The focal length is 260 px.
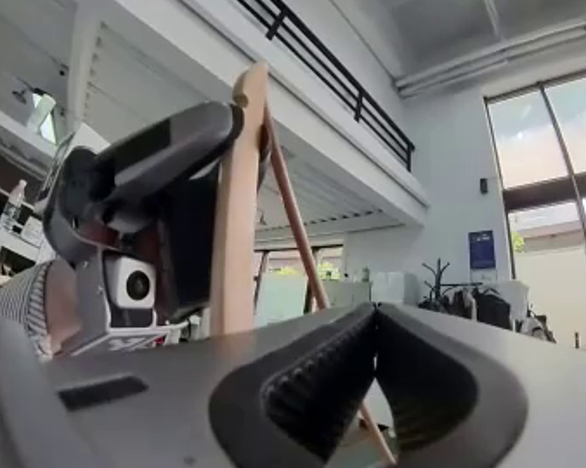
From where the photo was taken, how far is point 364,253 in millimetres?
3665

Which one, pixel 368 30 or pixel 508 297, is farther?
pixel 368 30

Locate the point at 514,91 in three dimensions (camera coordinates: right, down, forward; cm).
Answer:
(319.8, -207.3, 257.4)

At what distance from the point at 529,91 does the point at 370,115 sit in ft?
8.359

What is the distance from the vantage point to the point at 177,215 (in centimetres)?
16.8

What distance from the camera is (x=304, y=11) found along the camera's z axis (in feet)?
8.101

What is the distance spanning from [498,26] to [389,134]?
2396 mm

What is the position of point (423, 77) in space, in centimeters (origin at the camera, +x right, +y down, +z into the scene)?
(193.2, -243.3, 323.4)

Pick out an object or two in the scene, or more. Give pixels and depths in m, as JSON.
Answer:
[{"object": "small blue sign", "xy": [484, 250], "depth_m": 2.418}]

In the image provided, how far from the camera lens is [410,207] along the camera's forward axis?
2889 millimetres

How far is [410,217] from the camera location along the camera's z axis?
2.927 metres

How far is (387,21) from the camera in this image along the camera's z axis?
10.598 ft

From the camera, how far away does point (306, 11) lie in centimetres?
249.0

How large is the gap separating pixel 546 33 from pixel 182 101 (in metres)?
4.474

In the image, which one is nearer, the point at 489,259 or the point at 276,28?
the point at 276,28

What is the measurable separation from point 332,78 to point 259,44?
49.76 inches

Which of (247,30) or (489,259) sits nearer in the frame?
(247,30)

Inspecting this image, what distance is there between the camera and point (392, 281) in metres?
2.814
